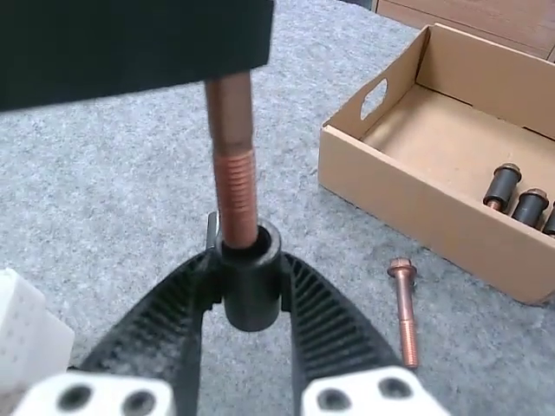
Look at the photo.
<question>How far into the scene is pixel (119, 213), counting from the camera, in inches? Format: JSON</question>
<answer>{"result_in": 13.2}</answer>
<question>Calculate the distance from pixel (78, 146) to pixel (158, 183). [inches] Format: JSON</question>
<answer>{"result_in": 4.0}</answer>
<question>Looking at this photo, what's the depth of pixel (487, 153), in inches? Format: JSON</question>
<answer>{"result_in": 13.7}</answer>
<question>Which object lies further away from the lens, pixel (402, 146) or pixel (176, 252)? Format: JSON</question>
<answer>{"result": "pixel (402, 146)"}</answer>
<question>i need the depth for pixel (78, 146)
[inches] Format: JSON</question>
<answer>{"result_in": 15.3}</answer>
